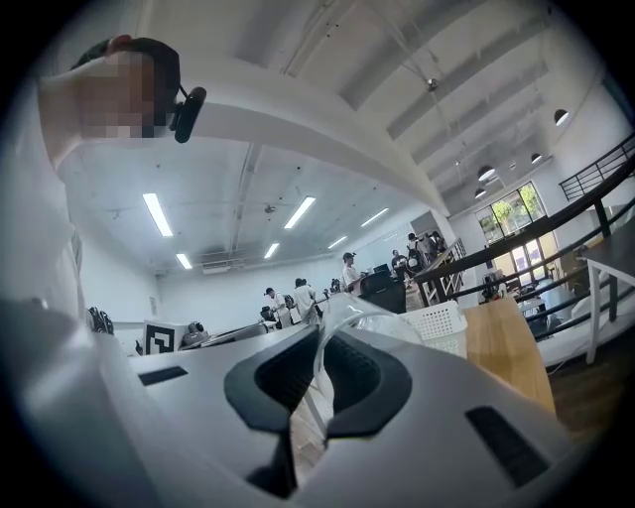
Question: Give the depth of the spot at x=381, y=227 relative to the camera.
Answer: 5.66 m

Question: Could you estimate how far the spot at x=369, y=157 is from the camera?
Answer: 1.26 m

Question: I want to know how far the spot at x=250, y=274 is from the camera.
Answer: 5.43 m

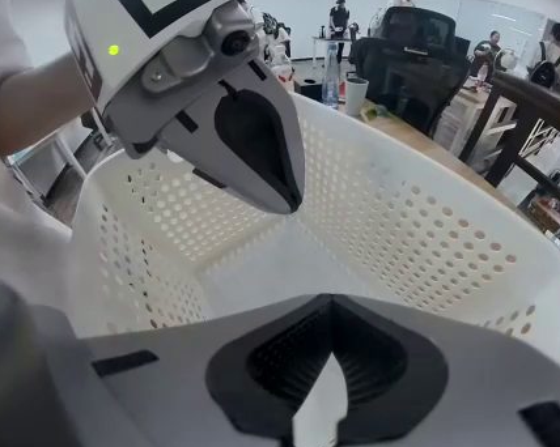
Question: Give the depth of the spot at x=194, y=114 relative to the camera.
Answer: 0.10 m

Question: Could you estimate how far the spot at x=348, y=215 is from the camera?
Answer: 0.24 m

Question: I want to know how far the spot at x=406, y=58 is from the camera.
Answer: 0.51 m

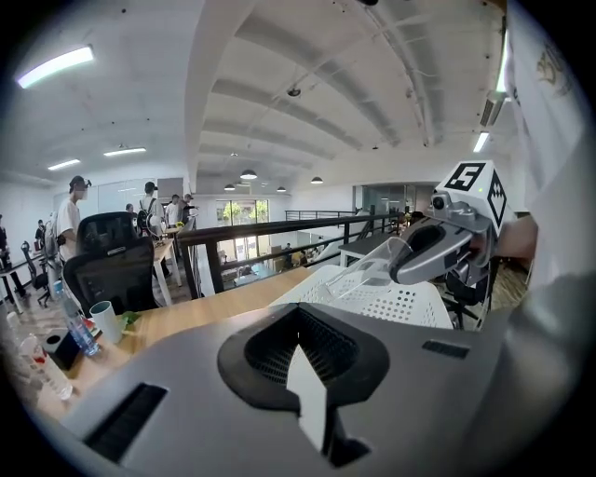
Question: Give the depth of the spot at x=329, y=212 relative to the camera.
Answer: 6.59 m

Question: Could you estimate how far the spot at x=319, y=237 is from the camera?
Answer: 7.08 m

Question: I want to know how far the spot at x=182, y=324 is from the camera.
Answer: 0.35 m

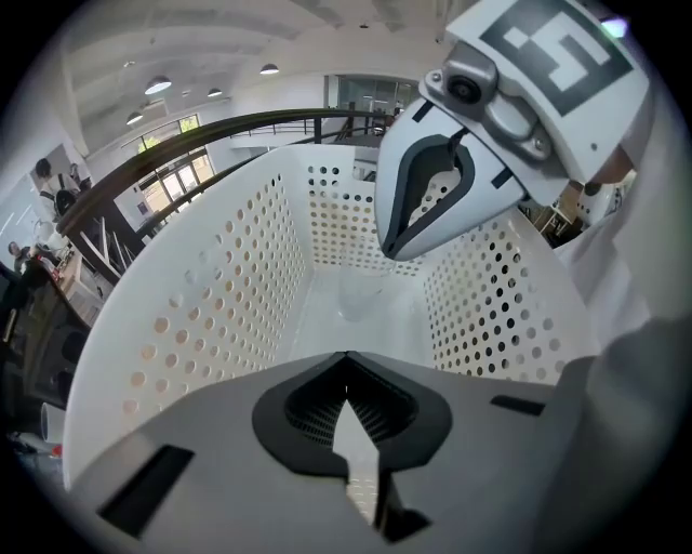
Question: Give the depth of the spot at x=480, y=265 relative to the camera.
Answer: 0.16 m

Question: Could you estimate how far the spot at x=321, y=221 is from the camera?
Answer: 0.23 m

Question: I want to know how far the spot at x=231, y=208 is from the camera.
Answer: 0.10 m

